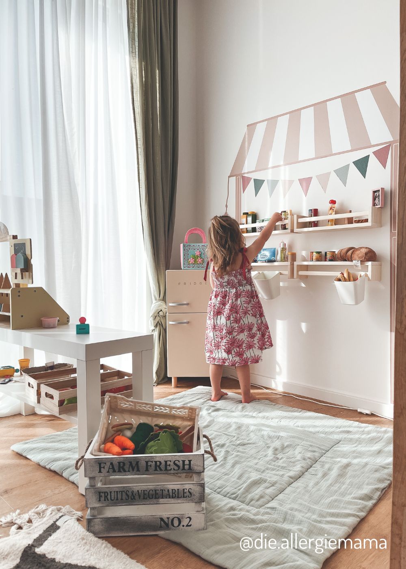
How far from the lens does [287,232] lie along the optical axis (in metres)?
2.99

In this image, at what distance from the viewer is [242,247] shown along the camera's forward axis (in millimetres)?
2844

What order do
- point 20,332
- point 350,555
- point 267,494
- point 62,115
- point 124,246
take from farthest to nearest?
point 124,246 > point 62,115 > point 20,332 > point 267,494 > point 350,555

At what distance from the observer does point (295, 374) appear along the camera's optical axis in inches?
124

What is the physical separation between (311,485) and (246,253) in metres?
1.51

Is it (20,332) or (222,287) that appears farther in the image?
(222,287)

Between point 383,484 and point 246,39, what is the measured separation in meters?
3.27

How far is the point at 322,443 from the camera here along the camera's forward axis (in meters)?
2.17

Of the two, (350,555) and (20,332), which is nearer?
(350,555)

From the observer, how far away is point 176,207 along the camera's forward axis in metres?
3.77

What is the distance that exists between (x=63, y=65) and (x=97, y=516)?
270 centimetres

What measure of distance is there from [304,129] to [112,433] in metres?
2.42

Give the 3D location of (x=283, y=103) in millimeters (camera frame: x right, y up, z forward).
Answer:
(594, 1340, 3160)

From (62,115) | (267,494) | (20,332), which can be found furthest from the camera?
(62,115)

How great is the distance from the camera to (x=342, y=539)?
4.70 ft

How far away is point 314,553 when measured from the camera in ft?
4.43

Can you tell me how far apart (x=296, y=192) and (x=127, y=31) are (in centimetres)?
181

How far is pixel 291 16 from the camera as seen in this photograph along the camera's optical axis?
3.09m

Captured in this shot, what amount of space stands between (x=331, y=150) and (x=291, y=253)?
733 mm

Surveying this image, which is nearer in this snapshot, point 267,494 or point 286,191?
point 267,494

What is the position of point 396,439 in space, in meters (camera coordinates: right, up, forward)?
(0.38, -0.30, 0.84)

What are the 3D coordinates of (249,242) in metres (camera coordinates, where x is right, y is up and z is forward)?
(0.38, 0.34, 3.46)

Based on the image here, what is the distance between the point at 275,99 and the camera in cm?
322
